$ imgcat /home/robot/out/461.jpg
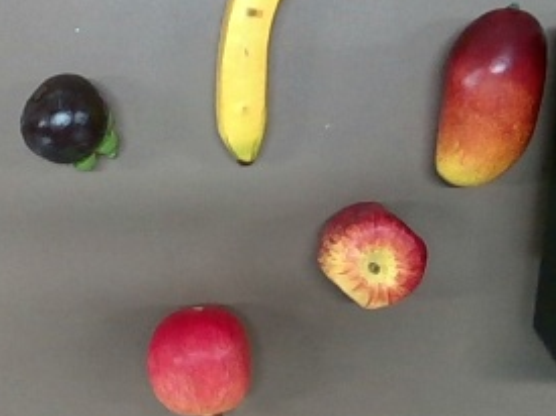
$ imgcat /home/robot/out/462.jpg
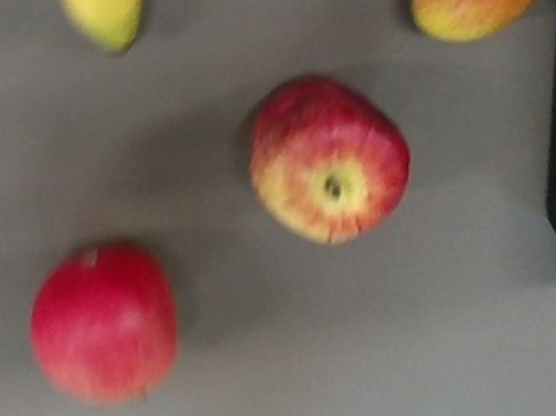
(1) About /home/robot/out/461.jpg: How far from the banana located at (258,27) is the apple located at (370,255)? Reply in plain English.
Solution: About 7 inches, straight-line.
